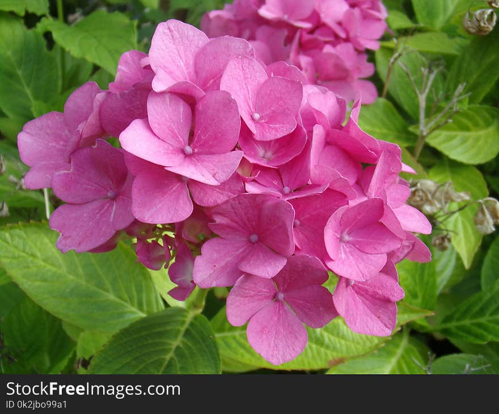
<question>the pink flower at column 92, row 198, width
Give it in millimetres. Tell me briefly.</question>
<answer>I'd say 43 mm.</answer>
<question>need width of the flower cluster at column 233, row 186
Give it in millimetres. Tell me briefly.</question>
<answer>Around 154 mm, I'd say.</answer>
<question>I need the actual distance from the flower cluster at column 233, row 186 to the pink petal at column 208, row 167, not the on-screen one. Give it in millimetres. Tell me briefly.</question>
<answer>Around 11 mm, point to point.</answer>
